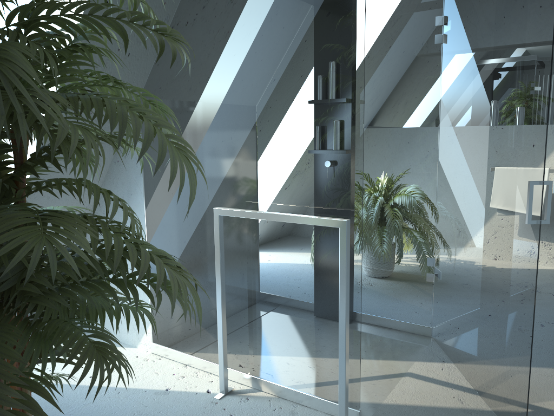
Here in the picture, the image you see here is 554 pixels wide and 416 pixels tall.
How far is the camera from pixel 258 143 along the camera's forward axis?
6.71 ft

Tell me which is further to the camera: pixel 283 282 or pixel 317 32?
pixel 283 282

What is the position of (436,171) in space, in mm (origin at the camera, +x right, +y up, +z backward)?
(876, 201, -2638)

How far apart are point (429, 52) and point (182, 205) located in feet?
5.05

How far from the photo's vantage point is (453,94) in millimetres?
2402

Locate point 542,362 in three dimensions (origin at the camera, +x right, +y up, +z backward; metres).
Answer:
(1.36, -0.79, -2.46)

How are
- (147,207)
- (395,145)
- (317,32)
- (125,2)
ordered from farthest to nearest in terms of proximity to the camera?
(395,145), (147,207), (125,2), (317,32)

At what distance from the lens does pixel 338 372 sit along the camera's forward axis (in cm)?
198

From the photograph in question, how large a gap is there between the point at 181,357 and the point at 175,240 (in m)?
0.62

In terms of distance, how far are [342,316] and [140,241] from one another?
1011 millimetres

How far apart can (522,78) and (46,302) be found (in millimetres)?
1707

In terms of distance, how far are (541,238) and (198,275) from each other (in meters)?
3.28

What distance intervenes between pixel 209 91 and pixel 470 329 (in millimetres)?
1627

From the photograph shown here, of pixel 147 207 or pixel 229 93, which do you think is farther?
pixel 147 207

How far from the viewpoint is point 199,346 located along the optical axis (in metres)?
2.41

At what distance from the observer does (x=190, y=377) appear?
2349 millimetres

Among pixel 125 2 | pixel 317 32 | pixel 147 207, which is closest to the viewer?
pixel 317 32

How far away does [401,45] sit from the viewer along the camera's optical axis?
2655 mm

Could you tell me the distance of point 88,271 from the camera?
92cm

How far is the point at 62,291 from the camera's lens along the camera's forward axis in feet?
3.11

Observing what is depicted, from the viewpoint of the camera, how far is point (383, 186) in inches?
111

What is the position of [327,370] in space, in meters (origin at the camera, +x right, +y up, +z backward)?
(0.21, -0.68, -2.00)
